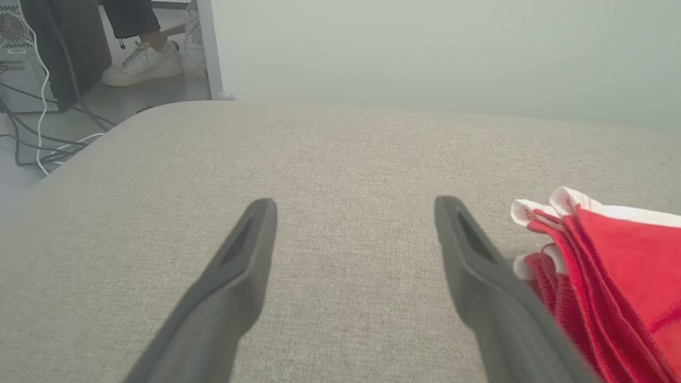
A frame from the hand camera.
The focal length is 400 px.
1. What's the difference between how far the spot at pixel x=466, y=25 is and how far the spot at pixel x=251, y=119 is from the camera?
0.256m
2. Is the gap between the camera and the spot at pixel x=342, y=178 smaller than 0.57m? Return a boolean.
True
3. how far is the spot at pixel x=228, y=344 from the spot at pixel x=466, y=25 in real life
0.784m
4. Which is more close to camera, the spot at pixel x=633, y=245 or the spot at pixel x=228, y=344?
The spot at pixel x=228, y=344
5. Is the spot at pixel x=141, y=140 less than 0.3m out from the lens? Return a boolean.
False
